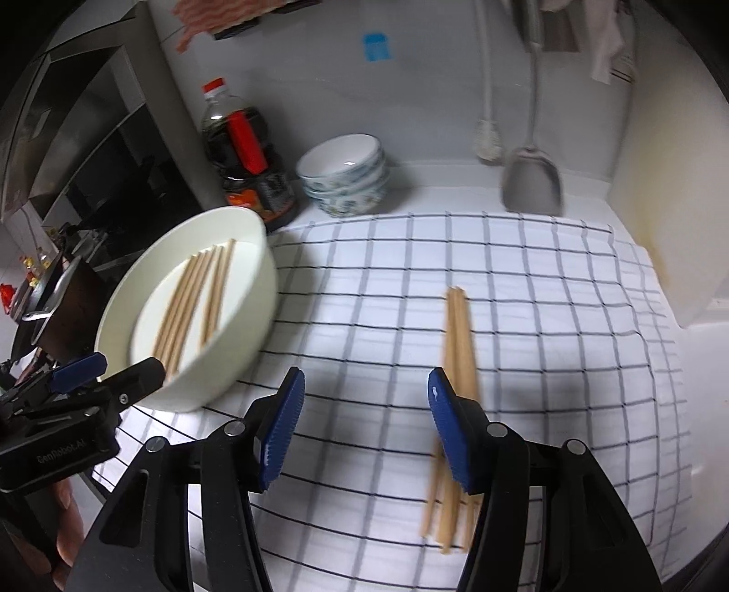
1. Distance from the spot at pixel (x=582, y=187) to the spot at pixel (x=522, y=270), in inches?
10.3 inches
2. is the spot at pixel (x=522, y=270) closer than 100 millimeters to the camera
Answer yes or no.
No
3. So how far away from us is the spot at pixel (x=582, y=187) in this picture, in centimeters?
34.3 centimeters
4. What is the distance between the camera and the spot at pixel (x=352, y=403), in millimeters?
239 millimeters
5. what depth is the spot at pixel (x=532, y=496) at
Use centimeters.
15.8 centimeters
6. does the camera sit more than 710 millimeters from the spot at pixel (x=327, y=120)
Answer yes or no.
No
